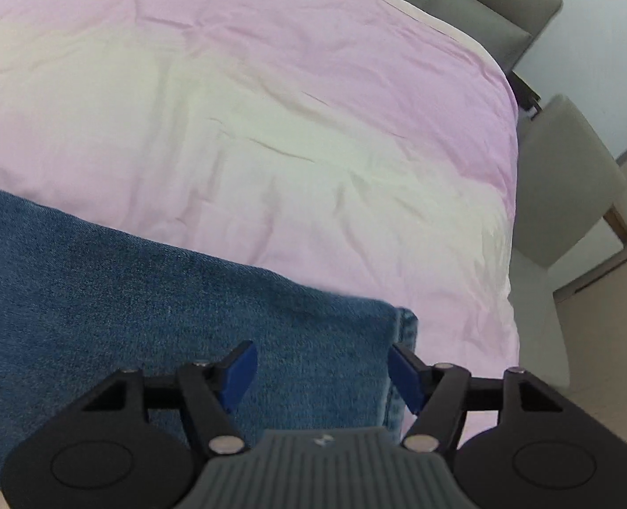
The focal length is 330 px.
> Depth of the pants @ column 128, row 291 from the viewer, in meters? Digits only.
0.20
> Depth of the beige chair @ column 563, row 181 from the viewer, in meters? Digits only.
0.68
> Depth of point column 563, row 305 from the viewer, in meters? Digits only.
1.17
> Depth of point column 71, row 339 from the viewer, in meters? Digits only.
0.17
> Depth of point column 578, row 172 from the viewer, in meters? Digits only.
0.65
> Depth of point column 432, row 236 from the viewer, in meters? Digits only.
0.34
